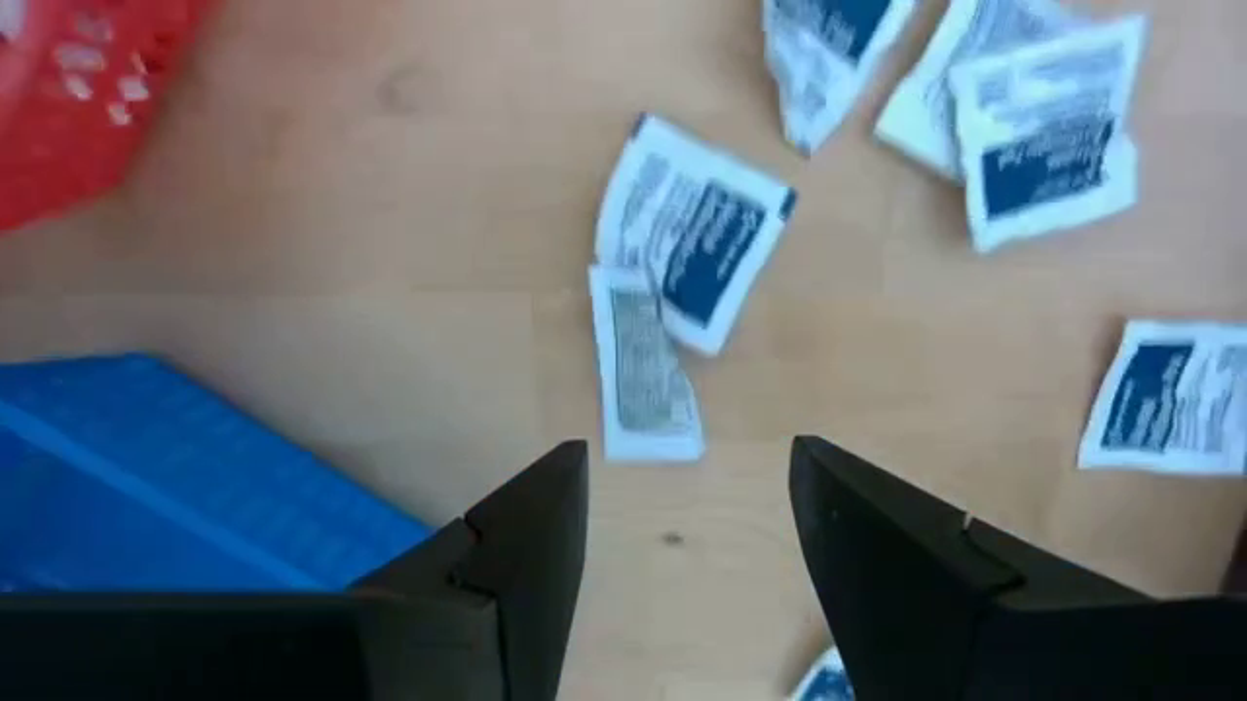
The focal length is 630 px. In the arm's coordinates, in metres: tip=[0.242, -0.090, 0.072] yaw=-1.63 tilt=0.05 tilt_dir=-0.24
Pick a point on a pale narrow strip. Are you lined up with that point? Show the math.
Pale narrow strip: at (640, 370)
Where the gripper would land: (661, 345)
Error right in the picture ≈ -0.006 m
Error up in the picture ≈ -0.008 m
Picture right, in the arm's axes = (cos(yaw), sin(yaw)) = (cos(-1.63), sin(-1.63)) = (-0.059, -0.998)
Picture up, in the arm's axes = (-sin(yaw), cos(yaw)) = (0.998, -0.059)
Move = error right × picture right + error up × picture up = -0.006 × (-0.059, -0.998) + (-0.008) × (0.998, -0.059) = (-0.008, 0.006) m
Goal = tip + move = (0.242, -0.090) + (-0.008, 0.006) = (0.234, -0.084) m
Distance to move = √((-0.008)² + 0.006²) = 0.010 m
Lined up (within 0.02 m)? 0.010 < 0.02, so yes
